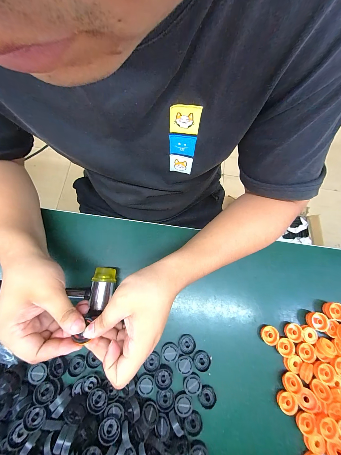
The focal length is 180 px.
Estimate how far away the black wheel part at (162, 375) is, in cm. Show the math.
Endpoints: (163, 364), (163, 390)
Physical size ≈ 3.6 cm
Size in the image = 390 − 364 = 26 px
Depth = focal length × physical size / size in the image = 180 × 3.6 / 26 = 24.9 cm
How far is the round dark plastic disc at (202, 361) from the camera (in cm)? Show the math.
Endpoints: (201, 350), (201, 372)
Physical size ≈ 3.2 cm
Size in the image = 372 − 350 = 22 px
Depth = focal length × physical size / size in the image = 180 × 3.2 / 22 = 26.2 cm
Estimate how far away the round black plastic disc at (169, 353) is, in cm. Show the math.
Endpoints: (170, 342), (170, 363)
Physical size ≈ 3.0 cm
Size in the image = 363 − 342 = 21 px
Depth = focal length × physical size / size in the image = 180 × 3.0 / 21 = 25.7 cm
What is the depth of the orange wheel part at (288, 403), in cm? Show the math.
Endpoints: (287, 391), (287, 415)
Physical size ≈ 3.4 cm
Size in the image = 415 − 391 = 24 px
Depth = focal length × physical size / size in the image = 180 × 3.4 / 24 = 25.5 cm
